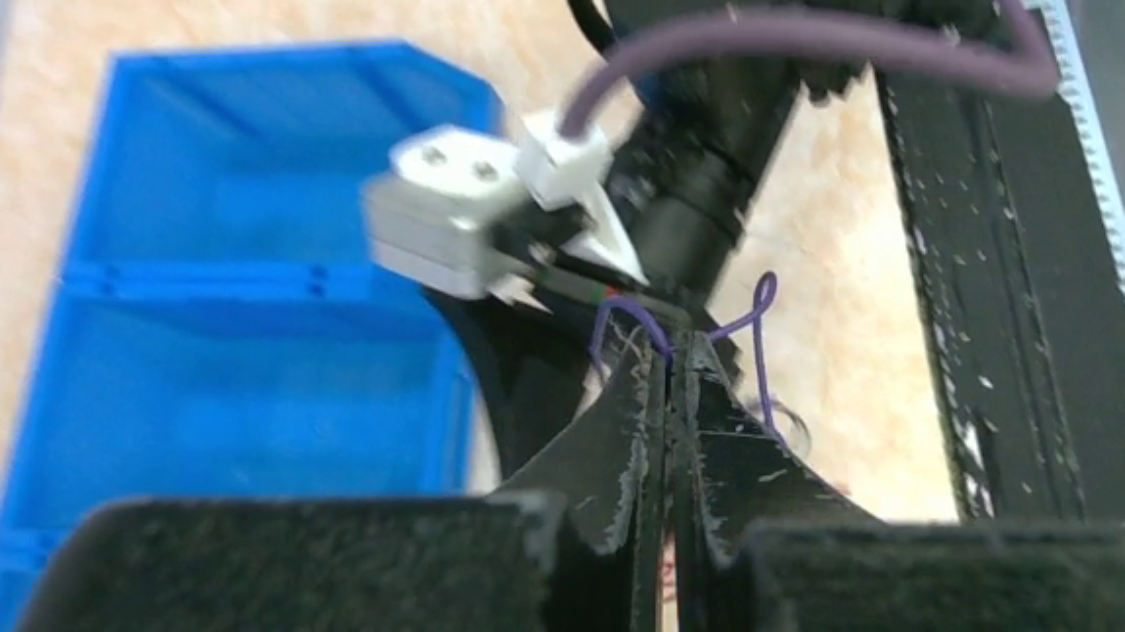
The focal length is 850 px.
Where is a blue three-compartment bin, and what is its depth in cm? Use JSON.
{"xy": [251, 366], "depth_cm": 58.6}
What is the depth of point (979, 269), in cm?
53.6
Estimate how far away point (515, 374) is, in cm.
30.7
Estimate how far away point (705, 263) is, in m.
0.303
